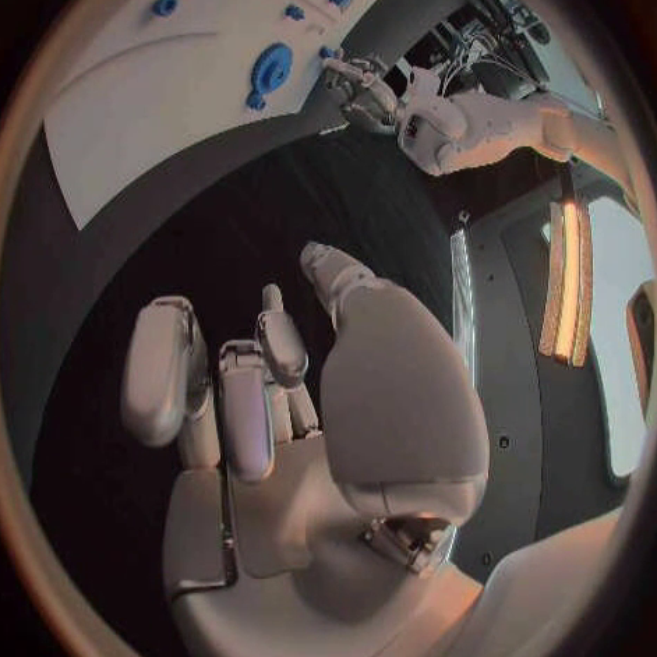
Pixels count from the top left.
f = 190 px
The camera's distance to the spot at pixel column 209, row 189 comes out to 10 in.
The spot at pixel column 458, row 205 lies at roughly 85 in from the camera.
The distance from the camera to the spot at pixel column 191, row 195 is 8 in.
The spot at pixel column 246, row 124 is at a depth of 8 in.
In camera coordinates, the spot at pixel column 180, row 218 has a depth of 8 in.
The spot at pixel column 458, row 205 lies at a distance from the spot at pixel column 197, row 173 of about 124 in.
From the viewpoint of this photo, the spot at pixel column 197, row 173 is 7 in away.
